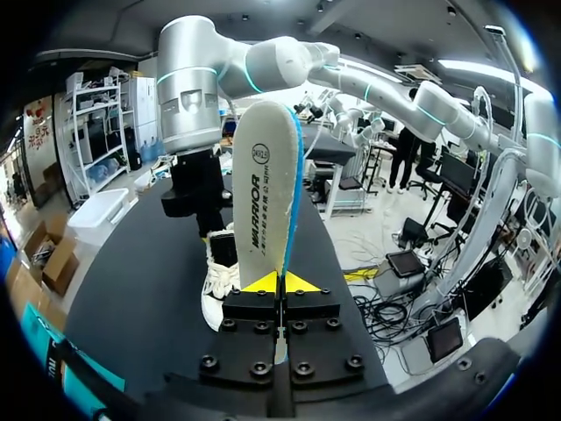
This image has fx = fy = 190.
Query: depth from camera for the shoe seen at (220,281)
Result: 0.282 meters.
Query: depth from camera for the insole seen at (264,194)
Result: 0.104 meters.
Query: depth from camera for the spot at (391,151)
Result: 2.177 meters.
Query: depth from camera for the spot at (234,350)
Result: 0.052 meters.
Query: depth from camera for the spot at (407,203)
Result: 2.388 meters.
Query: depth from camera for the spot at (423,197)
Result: 2.637 meters.
